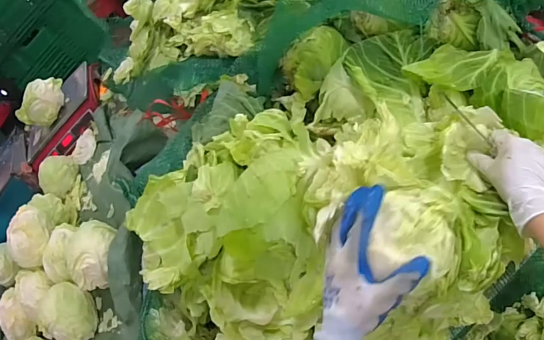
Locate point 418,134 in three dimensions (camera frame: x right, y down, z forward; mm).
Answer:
(180, -46, 468)

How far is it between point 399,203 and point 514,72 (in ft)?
0.946

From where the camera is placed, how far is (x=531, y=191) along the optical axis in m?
0.359

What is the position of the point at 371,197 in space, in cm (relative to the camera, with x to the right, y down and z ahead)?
(10.0, 2.8, 39.3)

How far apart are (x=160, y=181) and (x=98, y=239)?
205 mm

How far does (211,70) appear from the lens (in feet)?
2.693

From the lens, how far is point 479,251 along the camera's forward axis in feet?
1.214

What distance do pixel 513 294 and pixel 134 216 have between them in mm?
638

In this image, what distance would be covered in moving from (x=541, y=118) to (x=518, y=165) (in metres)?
0.096

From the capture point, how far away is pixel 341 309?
1.235 ft

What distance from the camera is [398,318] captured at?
1.506 ft

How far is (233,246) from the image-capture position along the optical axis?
523 mm

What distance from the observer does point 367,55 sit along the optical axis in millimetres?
589

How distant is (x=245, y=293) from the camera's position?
21.85 inches

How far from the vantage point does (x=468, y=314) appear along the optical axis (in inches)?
16.87

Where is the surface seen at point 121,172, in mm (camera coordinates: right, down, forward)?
(-306, 2, 758)
